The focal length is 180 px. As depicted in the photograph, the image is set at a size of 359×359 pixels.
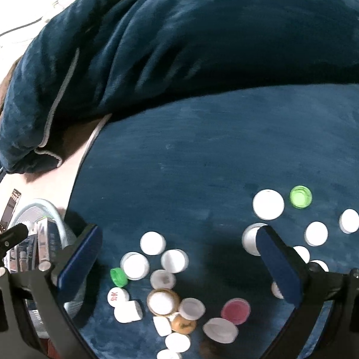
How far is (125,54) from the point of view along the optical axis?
0.254 m

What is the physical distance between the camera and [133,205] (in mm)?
278

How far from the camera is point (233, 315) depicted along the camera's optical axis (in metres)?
0.153

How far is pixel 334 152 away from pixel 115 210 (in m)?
0.369

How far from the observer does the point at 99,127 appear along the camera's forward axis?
1.318 ft

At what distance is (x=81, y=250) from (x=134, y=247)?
0.172m

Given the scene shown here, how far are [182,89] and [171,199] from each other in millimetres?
222

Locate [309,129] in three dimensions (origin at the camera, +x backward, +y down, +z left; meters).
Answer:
(-0.242, -0.083, -0.218)

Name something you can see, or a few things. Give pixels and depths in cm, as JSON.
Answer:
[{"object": "caps", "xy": [153, 243], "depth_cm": 23.0}, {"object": "bed cover", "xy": [209, 154], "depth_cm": 28.0}]

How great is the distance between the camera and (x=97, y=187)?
32.1 cm

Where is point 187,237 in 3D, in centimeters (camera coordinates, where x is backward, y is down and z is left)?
(-22.9, 7.5, -1.0)

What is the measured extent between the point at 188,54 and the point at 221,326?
1.268 ft

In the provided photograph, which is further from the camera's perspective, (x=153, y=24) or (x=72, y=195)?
(x=72, y=195)

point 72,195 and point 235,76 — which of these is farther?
point 72,195

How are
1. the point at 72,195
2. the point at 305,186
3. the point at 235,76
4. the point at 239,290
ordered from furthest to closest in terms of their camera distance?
1. the point at 72,195
2. the point at 235,76
3. the point at 305,186
4. the point at 239,290

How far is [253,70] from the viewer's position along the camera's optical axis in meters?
0.274

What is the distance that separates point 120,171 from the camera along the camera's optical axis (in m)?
0.321

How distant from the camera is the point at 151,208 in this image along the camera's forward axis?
26.6 cm
